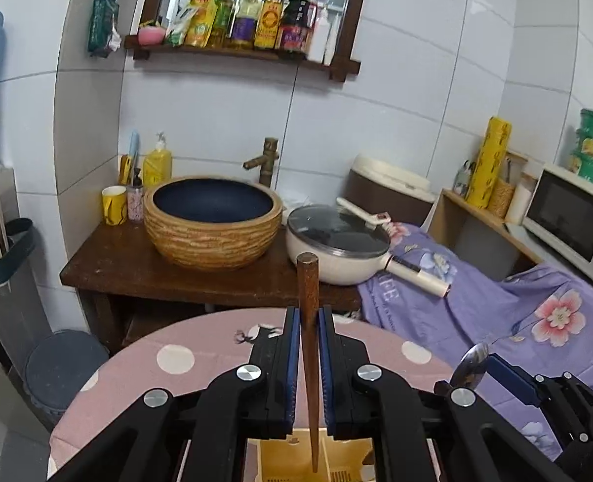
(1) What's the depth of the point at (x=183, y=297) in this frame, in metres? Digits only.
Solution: 0.671
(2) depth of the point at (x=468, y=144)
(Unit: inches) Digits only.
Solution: 43.3
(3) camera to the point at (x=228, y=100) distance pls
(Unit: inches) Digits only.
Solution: 35.7
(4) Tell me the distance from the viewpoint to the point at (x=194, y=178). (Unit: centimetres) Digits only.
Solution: 91.5
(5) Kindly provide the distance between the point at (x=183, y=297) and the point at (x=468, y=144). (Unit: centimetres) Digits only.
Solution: 121.8
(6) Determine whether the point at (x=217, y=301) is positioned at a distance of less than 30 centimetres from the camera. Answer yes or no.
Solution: no
